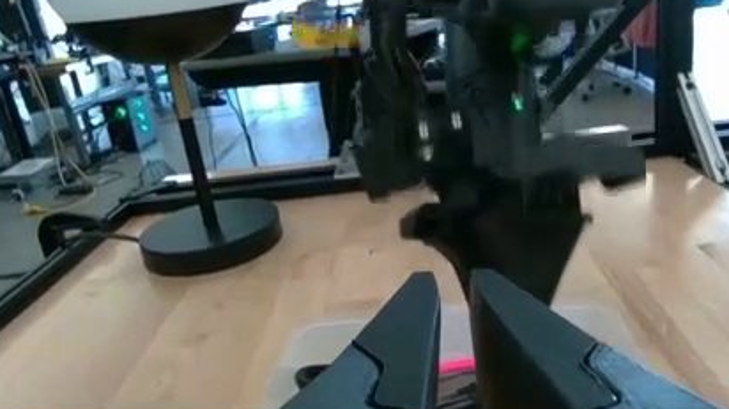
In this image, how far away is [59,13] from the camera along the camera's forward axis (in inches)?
20.11

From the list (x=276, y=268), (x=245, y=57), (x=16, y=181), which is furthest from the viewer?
(x=16, y=181)

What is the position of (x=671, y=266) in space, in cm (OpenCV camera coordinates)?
(26.5, 5.3, 47.9)

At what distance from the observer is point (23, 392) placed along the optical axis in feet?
1.472

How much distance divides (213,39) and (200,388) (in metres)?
0.327

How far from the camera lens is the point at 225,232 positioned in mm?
629

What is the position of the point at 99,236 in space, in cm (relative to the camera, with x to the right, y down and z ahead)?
(-32.4, 3.9, 72.2)

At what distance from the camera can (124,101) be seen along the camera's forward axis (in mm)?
4745

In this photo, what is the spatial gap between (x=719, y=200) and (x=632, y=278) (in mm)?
204

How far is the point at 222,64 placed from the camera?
128.5cm

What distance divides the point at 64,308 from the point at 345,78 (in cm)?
73.7

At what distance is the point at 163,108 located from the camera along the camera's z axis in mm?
5177

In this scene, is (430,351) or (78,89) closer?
(430,351)

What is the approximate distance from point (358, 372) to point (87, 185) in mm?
4277

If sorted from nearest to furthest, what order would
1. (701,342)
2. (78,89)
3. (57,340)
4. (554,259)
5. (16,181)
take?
(554,259) → (701,342) → (57,340) → (16,181) → (78,89)

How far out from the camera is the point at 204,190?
2.112ft

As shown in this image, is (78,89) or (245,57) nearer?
(245,57)

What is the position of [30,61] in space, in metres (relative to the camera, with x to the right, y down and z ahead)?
(-2.290, -0.990, 4.024)

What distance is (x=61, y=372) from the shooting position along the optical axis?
18.40 inches

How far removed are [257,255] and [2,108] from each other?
437.4cm

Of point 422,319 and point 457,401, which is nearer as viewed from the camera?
point 422,319

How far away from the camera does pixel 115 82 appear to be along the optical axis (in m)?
4.895

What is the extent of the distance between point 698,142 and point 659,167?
5.4 centimetres
